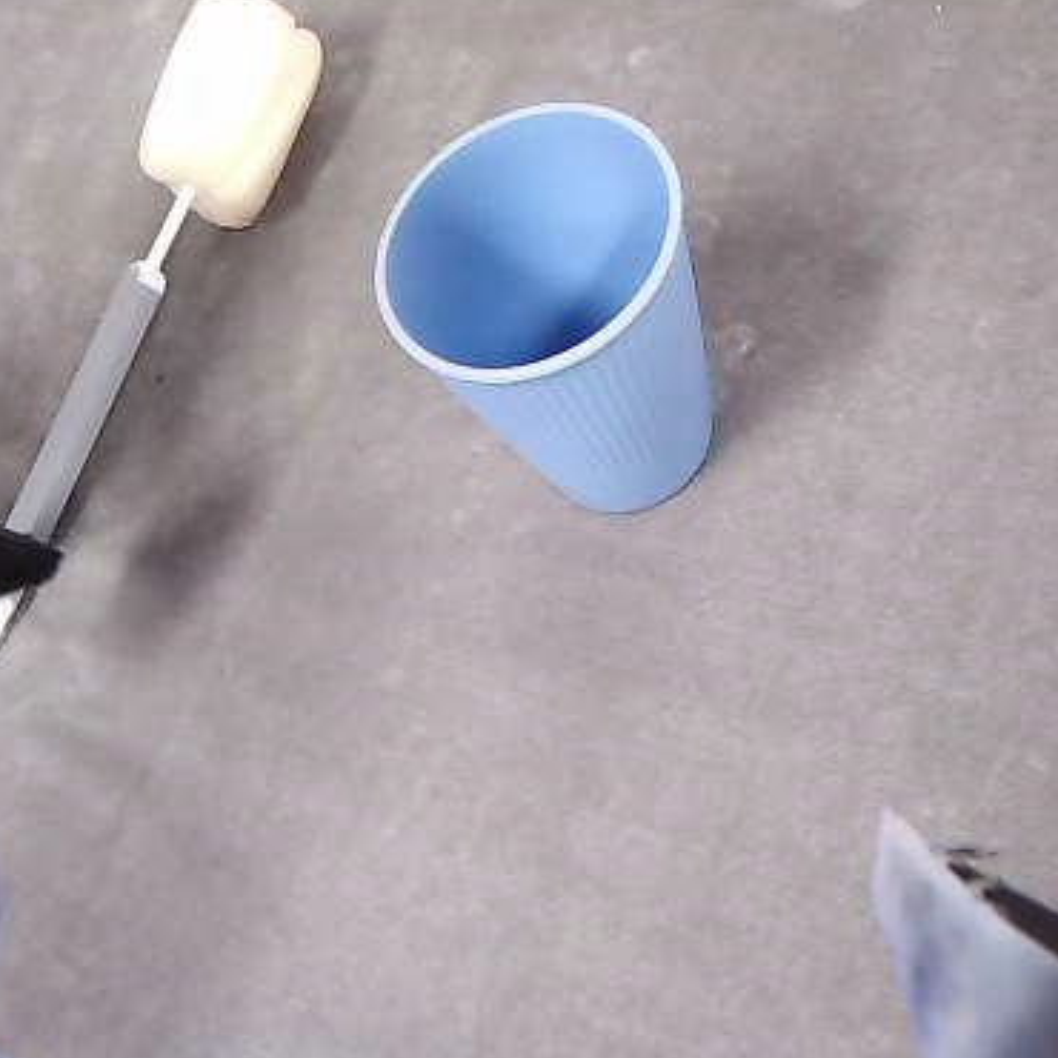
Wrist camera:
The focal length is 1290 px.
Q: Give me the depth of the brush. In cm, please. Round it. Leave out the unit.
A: 50
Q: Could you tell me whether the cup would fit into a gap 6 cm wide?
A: no
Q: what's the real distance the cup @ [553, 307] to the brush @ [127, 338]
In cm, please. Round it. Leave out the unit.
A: 19
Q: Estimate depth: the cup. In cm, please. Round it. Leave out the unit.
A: 41
